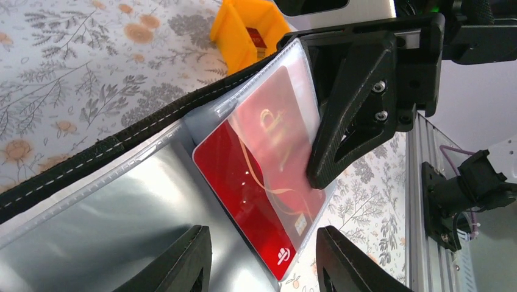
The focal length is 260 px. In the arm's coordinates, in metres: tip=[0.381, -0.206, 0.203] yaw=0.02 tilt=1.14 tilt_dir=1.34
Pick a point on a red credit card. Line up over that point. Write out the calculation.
Red credit card: pixel (250, 157)
Spot straight below the gripper: (246, 251)
Offset right in the picture ~ -0.013 m
Offset up in the picture ~ 0.024 m
Picture right, in the arm's axes = (cos(yaw), sin(yaw)) = (cos(0.02), sin(0.02)) = (1.000, 0.020)
Picture up, in the arm's axes = (-sin(yaw), cos(yaw)) = (-0.020, 1.000)
Move = offset right * picture right + offset up * picture up = -0.013 * (1.000, 0.020) + 0.024 * (-0.020, 1.000) = (-0.013, 0.024) m
New position = tip + move = (0.381, -0.206) + (-0.013, 0.024) = (0.368, -0.182) m
Length of the move = sqrt((-0.013)**2 + 0.024**2) = 0.027 m
Lined up before the move (within 0.02 m)? 0.027 >= 0.02, so no
